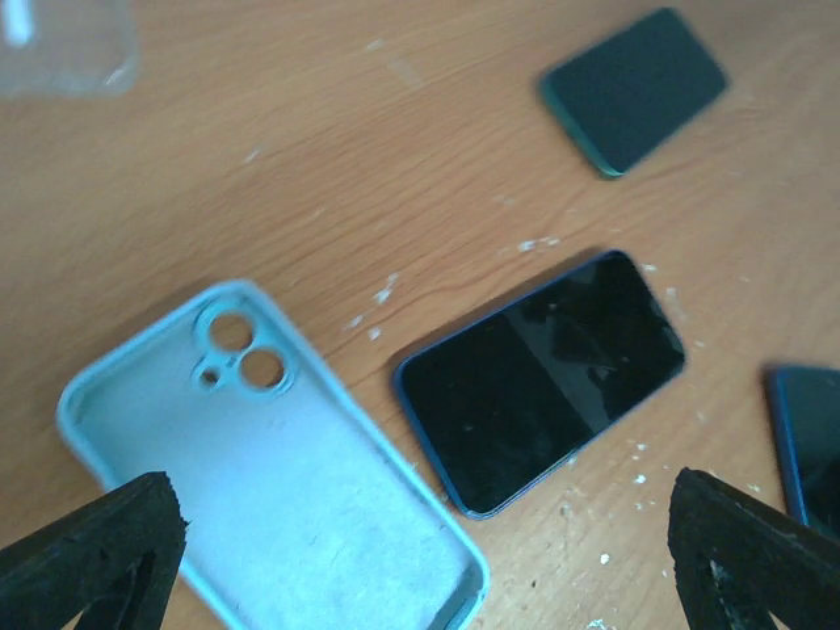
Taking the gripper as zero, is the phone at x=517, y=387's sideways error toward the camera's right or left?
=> Right.
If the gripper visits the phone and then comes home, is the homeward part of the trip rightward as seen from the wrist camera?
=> No.
